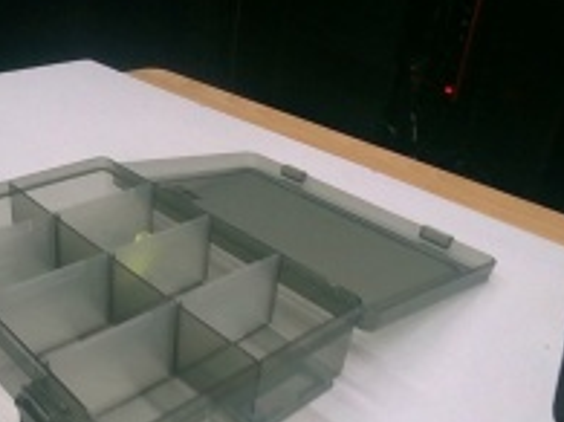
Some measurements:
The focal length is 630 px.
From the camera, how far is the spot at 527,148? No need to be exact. 178 centimeters.
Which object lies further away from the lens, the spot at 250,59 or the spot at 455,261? The spot at 250,59.
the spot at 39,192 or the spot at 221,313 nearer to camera The spot at 221,313.
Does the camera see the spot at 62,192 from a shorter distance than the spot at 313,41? Yes.
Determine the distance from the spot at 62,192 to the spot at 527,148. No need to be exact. 162 centimeters.
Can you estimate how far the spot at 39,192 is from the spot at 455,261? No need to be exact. 25 centimeters.
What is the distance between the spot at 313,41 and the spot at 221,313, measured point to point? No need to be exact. 153 centimeters.
